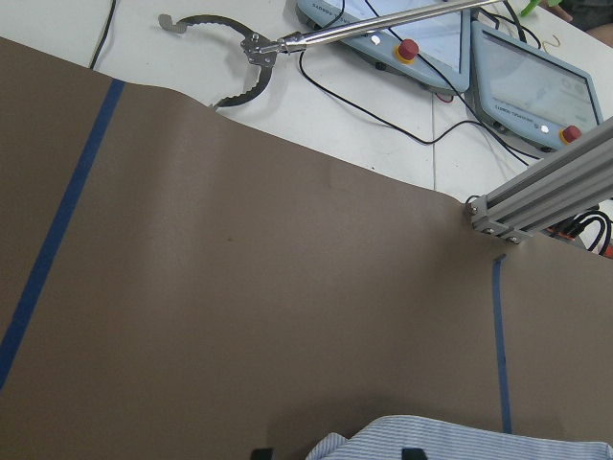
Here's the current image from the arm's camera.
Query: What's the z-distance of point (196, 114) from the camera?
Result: 39 centimetres
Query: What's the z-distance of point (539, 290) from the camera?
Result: 48 centimetres
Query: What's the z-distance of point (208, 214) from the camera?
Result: 36 centimetres
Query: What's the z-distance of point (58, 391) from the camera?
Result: 28 centimetres
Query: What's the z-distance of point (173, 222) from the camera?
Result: 35 centimetres
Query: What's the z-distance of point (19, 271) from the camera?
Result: 29 centimetres
